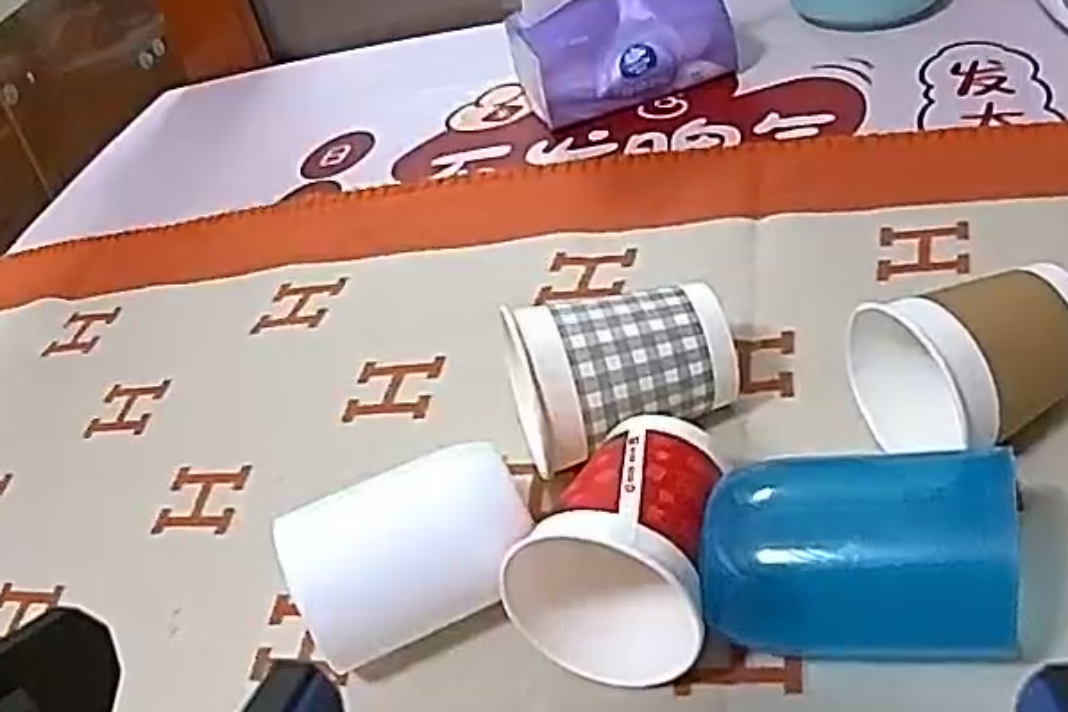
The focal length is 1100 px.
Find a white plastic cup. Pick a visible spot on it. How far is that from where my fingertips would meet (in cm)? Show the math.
Where the fingertips would meet: pixel (687, 687), depth ≈ 12.9 cm
White plastic cup: pixel (399, 555), depth ≈ 37.5 cm
Ahead = object depth - fingertip depth = 37.5 - 12.9 = 24.6 cm
Right of the fingertips ≈ -9.9 cm
Down from the fingertips ≈ 2.3 cm
Straight-line distance = √(ahead² + right² + down²) = √(24.6² + (-9.9)² + 2.3²) = 26.6 cm
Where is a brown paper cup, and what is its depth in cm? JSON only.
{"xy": [972, 346], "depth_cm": 38.0}
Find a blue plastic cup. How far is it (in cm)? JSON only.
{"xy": [864, 555], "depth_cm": 33.5}
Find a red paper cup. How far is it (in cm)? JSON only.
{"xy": [623, 560], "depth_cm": 34.5}
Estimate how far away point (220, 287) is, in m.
0.631
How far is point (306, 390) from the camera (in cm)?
53.3
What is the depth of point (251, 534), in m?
0.464
